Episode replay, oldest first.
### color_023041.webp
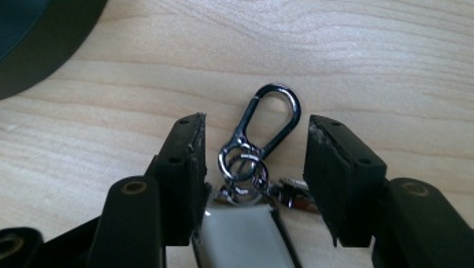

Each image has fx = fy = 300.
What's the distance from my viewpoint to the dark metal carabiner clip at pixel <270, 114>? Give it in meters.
Approximately 0.130 m.

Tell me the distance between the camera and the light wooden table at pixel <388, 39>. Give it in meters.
Depth: 0.128 m.

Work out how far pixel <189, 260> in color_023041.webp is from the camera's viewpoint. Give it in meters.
Roughly 0.131 m.

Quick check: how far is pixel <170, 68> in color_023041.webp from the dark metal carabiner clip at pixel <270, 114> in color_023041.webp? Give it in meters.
The distance is about 0.048 m.

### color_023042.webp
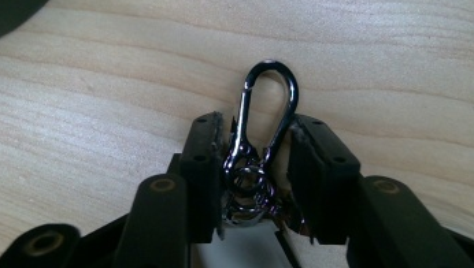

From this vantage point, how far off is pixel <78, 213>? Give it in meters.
Maybe 0.113 m.

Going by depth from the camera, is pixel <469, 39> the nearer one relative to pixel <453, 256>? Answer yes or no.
No

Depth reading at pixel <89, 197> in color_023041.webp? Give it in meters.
0.131 m, roughly.

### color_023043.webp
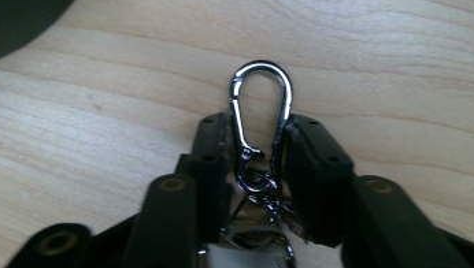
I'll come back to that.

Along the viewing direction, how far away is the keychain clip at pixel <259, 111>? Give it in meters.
I'd estimate 0.105 m.

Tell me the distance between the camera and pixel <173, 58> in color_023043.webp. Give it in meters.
About 0.103 m from the camera.

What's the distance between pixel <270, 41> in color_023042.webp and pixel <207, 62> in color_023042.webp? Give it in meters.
It's about 0.023 m.

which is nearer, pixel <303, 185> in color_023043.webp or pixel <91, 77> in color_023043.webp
Pretty sure it's pixel <303, 185> in color_023043.webp.

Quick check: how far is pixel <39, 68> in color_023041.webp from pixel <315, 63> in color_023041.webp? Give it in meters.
Estimated: 0.114 m.

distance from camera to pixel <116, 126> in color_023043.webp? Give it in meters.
The depth is 0.107 m.

